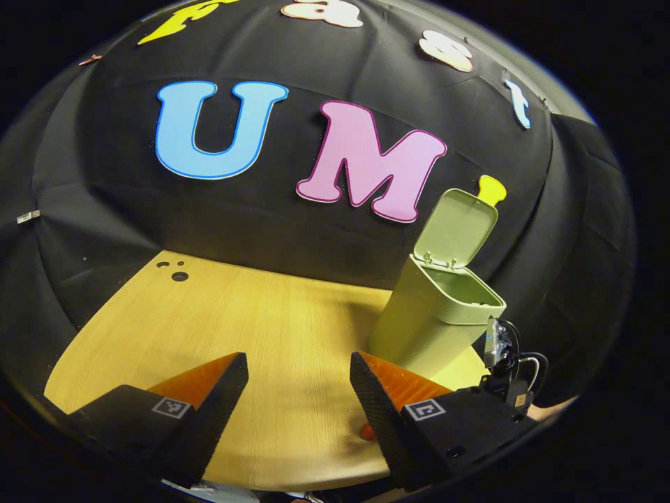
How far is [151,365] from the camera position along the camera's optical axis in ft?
0.879

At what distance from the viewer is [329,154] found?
0.490 metres

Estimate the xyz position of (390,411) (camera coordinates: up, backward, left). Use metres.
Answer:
(-0.082, -0.076, -0.030)

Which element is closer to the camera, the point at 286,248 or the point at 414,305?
the point at 414,305

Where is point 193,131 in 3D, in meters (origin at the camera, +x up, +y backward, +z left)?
(0.328, -0.375, 0.314)

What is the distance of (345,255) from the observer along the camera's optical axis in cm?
67.8

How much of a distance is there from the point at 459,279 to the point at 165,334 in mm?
730

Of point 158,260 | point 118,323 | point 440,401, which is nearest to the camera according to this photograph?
point 440,401

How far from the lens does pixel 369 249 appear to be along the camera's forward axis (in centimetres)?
67.3

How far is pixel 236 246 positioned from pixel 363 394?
0.614 m

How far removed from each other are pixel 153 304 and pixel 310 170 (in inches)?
21.90

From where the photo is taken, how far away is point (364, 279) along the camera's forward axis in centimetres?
74.5

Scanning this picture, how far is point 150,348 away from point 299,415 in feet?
1.122

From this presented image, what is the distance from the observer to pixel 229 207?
53.7 centimetres

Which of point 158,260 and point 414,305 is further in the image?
point 158,260

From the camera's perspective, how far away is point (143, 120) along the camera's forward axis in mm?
313

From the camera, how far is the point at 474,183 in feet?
1.906

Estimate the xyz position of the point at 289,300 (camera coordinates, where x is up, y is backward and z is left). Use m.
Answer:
(-0.162, -0.631, 0.132)

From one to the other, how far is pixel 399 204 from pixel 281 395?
589 millimetres

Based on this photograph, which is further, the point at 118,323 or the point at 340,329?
the point at 340,329

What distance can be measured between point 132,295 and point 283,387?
18.82 inches

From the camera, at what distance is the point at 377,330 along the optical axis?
1.729ft

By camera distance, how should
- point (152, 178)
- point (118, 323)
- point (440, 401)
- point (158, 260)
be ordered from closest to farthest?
point (440, 401) → point (118, 323) → point (152, 178) → point (158, 260)
